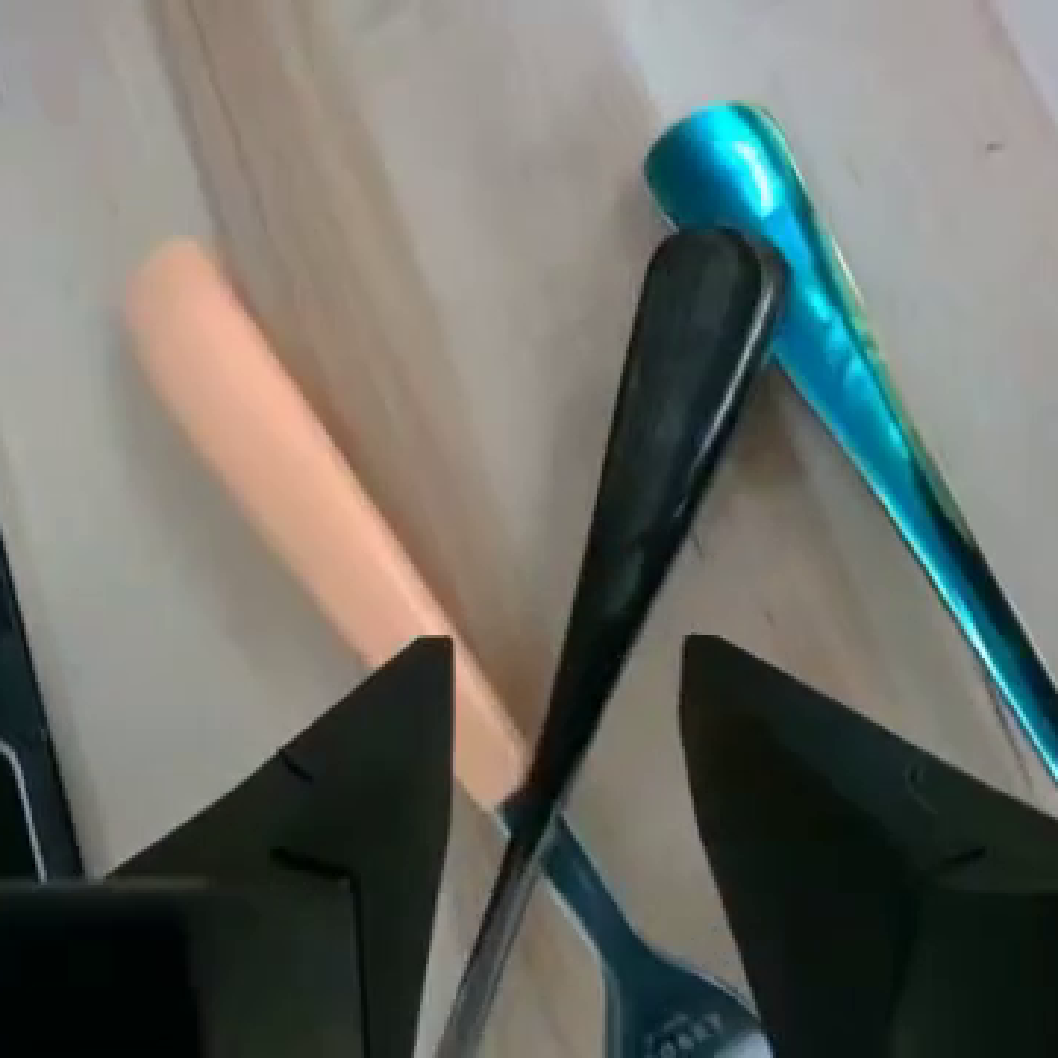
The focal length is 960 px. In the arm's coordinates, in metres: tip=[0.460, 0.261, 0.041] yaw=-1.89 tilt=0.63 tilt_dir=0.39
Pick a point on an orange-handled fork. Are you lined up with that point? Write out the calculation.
Orange-handled fork: pixel (268, 471)
Spot straight below the gripper: (626, 678)
Offset right in the picture ≈ -0.060 m
Offset up in the picture ≈ 0.031 m
Picture right, in the arm's axes = (cos(yaw), sin(yaw)) = (cos(-1.89), sin(-1.89)) = (-0.314, -0.949)
Picture up, in the arm's axes = (-sin(yaw), cos(yaw)) = (0.949, -0.314)
Move = offset right × picture right + offset up × picture up = -0.060 × (-0.314, -0.949) + 0.031 × (0.949, -0.314) = (0.048, 0.047) m
New position = tip + move = (0.460, 0.261) + (0.048, 0.047) = (0.508, 0.308) m
Length of the move = √(0.048² + 0.047²) = 0.067 m
Lined up (within 0.02 m)? 0.067 ≥ 0.02, so no
